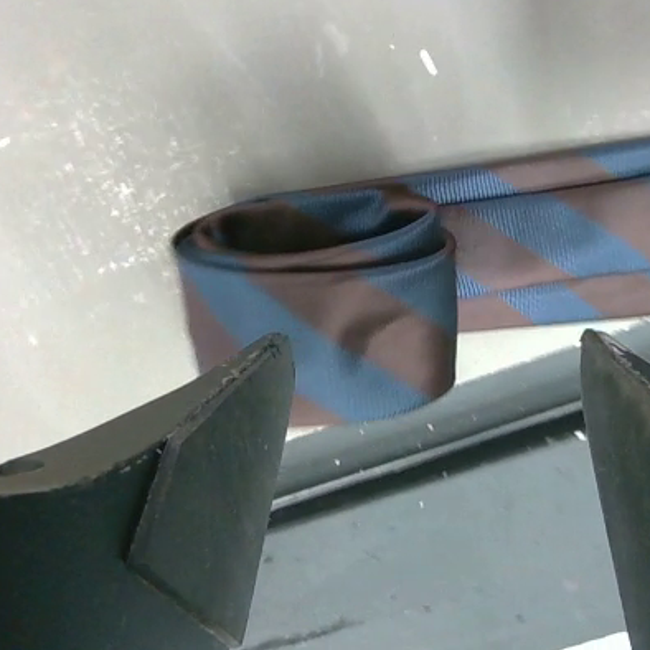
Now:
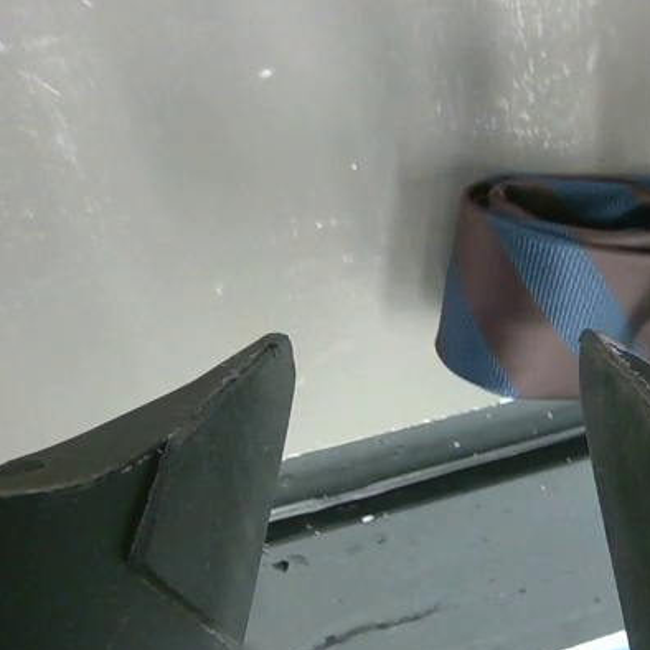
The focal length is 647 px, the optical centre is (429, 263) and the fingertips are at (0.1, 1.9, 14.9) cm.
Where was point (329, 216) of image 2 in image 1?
[108, 261]
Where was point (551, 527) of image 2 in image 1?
[445, 542]
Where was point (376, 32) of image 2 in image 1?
[90, 83]
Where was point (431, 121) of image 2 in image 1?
[172, 157]
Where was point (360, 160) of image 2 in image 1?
[119, 206]
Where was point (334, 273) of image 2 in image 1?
[129, 312]
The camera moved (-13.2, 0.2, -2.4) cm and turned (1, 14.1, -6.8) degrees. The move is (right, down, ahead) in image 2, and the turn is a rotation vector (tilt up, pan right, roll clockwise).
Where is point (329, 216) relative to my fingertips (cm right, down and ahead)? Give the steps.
Match in image 1: (108, 261)
Lens distortion: small
With the camera's turn undone = (108, 261) rotated by (-1, -14.1, 6.8) degrees = (-120, 218)
Shift in x = -120 - 329 = -449 px
Pixels from centre = -120 - 429 = -549 px
Depth = (focal length × move right - pixels from centre × move ahead) / shift = (647 × (-13.2) - (-549) × (-2.4)) / (-449) = (-8540.4 - 1317.6) / (-449) = -9858 / (-449) = 22.0 cm
Right of the camera = (x - centre x) × depth / focal length = (329 - 429) × 22.0 / 647 = -3.4 cm
Down from the camera = (y - centre y) × depth / focal length = (216 - 263) × 22.0 / 647 = -1.6 cm
From the fingertips = (right, down, depth) - fingertips = (-3.4, -1.6, 22.0) - (0.1, 1.9, 14.9) = (-3.5, -3.5, 7.1) cm
Would the fingertips close on that exact spot? no
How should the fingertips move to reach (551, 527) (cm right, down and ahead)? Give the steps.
Match in image 1: (445, 542)
Lens distortion: small
With the camera's turn undone = (445, 542) rotated by (-1, -14.1, 6.8) degrees = (248, 555)
Shift in x = 248 - 551 = -303 px
Pixels from centre = 248 - 429 = -181 px
Depth = (focal length × move right - pixels from centre × move ahead) / shift = (647 × (-13.2) - (-181) × (-2.4)) / (-303) = (-8540.4 - 434.4) / (-303) = -8974.8 / (-303) = 29.6 cm
Right of the camera ≈ 5.7 cm
Down from the camera ≈ 12.2 cm
From the fingertips = (right, down, depth) - fingertips = (5.7, 12.2, 29.6) - (0.1, 1.9, 14.9) = (5.6, 10.3, 14.7) cm
Would the fingertips close on that exact spot? no
